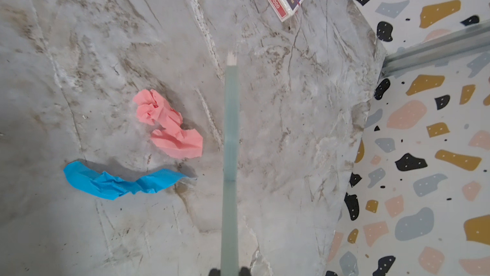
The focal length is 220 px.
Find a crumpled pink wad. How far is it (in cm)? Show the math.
Pixel: (169, 125)
Edge pixels: (152, 141), (180, 114)
Apparent size = sqrt((180 - 152)^2 + (141 - 114)^2) = 39 px
True size: about 3.7 cm
Depth = focal length * true size / apparent size = 220 * 3.7 / 39 = 20.9 cm
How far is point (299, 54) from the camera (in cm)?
30.4
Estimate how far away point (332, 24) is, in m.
0.338
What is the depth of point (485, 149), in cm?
30.6
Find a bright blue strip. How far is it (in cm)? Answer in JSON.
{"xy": [121, 183], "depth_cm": 18.7}
